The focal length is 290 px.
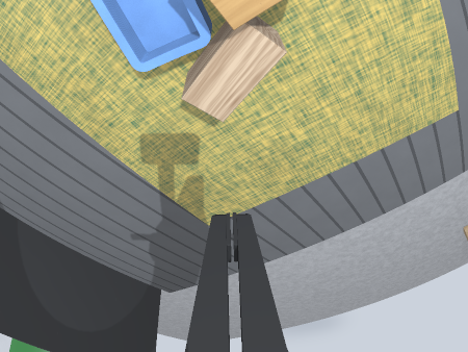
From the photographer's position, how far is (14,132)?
28.1 centimetres

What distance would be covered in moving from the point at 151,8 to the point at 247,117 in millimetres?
138

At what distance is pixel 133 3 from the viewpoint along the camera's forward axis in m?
0.190

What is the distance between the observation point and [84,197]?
0.371 metres

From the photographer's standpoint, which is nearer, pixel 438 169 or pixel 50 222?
pixel 438 169

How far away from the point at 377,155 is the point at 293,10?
8.07 inches

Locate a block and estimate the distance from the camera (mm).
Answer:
(232, 67), 192 mm

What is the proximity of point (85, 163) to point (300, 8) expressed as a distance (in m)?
0.289

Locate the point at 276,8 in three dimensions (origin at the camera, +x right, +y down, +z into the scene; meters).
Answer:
(0.033, -0.130, 0.202)

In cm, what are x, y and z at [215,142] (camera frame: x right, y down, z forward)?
(-1.9, -3.5, 30.3)

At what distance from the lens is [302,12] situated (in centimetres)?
20.4

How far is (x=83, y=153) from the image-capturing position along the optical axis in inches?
12.23

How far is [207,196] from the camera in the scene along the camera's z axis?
36.9cm

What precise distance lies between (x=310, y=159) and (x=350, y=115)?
7.1 centimetres

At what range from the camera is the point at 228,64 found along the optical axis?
190 mm

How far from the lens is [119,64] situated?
23.2 cm
